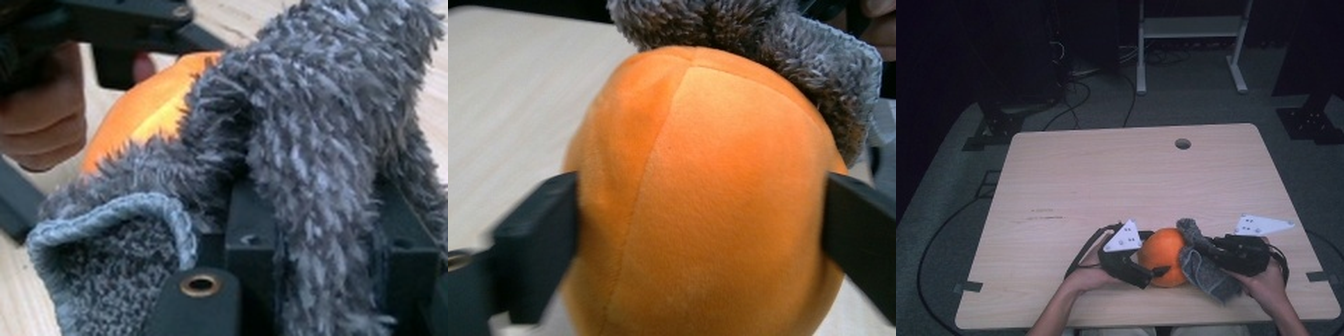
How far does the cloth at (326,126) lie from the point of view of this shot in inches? ~3.0 inches.
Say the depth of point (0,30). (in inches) ~7.4 inches.
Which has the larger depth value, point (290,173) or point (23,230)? Point (23,230).
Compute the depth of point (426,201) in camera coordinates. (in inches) ~3.6 inches.
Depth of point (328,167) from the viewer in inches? ~2.9 inches.
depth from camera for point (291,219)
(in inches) ~2.8 inches.
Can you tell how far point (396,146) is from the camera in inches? ~3.4 inches.
